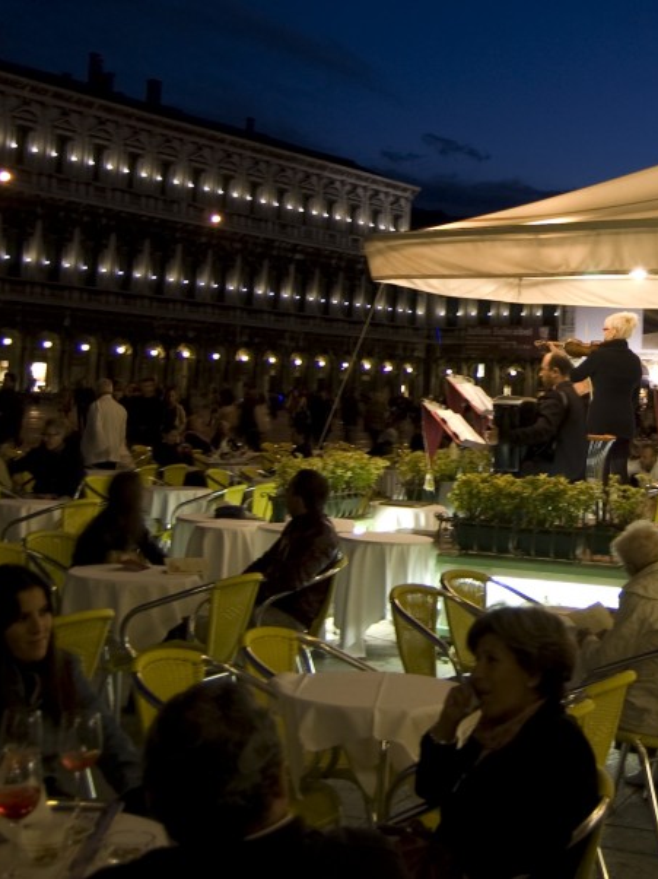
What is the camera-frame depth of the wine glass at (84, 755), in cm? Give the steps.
Edges: (90, 712), (80, 798)
Real size across the view ≈ 18.1 cm
Apparent size = √((90 − 80)² + (798 − 712)²) = 87 px
Focal length ≈ 1310 px
Depth = focal length × real size / apparent size = 1310 × 18.1 / 87 = 272.5 cm
